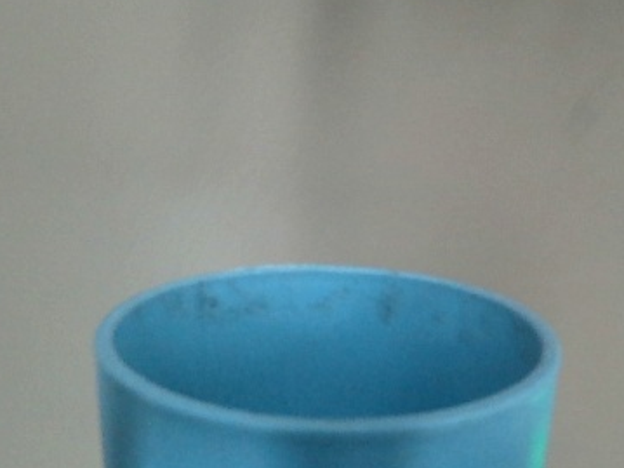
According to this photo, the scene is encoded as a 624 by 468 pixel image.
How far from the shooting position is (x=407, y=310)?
13.8 centimetres

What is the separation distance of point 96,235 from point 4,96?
105 millimetres

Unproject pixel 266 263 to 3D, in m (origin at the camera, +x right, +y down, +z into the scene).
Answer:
(-0.031, 0.021, 0.482)

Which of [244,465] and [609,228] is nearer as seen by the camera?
[244,465]

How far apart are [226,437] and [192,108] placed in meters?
0.377

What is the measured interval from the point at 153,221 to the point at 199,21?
0.138 metres

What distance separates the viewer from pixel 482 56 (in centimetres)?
41.8

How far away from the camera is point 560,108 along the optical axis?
0.428m

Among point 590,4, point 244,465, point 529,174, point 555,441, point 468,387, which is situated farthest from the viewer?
point 555,441

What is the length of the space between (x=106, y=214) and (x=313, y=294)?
35.9cm

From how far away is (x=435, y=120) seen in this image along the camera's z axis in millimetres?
436

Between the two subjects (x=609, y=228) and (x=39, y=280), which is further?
(x=39, y=280)

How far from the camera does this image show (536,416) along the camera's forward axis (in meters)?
0.115

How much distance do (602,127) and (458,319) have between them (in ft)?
1.158

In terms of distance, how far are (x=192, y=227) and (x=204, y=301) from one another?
13.61 inches

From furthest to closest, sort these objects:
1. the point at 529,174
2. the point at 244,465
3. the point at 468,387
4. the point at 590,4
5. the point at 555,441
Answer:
the point at 555,441 → the point at 529,174 → the point at 590,4 → the point at 468,387 → the point at 244,465

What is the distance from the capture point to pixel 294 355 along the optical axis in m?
0.142

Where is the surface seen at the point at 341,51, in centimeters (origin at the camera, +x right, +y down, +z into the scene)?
(1.9, -11.4, 42.1)

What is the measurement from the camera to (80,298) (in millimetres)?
498

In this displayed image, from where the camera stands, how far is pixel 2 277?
493 mm

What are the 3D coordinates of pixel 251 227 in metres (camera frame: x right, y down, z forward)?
(-0.041, -0.005, 0.471)

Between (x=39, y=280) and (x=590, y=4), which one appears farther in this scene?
(x=39, y=280)

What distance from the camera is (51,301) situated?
50.0 centimetres
